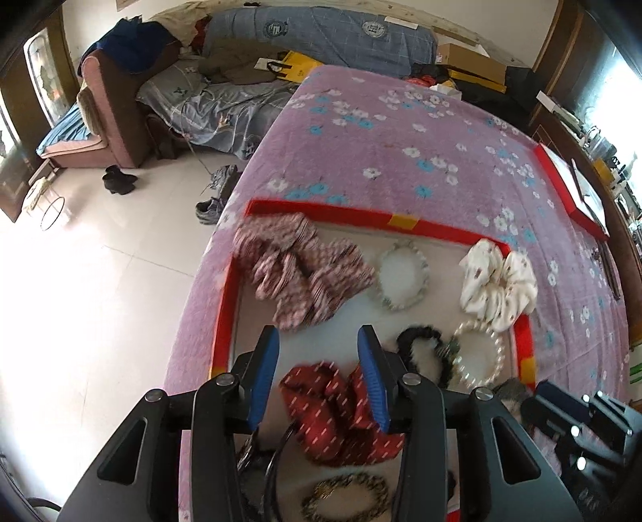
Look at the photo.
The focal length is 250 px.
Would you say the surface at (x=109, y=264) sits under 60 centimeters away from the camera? No
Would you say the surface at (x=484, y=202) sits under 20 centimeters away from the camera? No
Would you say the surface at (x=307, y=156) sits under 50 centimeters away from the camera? Yes
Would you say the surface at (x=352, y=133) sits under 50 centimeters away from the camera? Yes
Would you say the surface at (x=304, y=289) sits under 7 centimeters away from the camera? No
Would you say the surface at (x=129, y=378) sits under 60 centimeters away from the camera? No
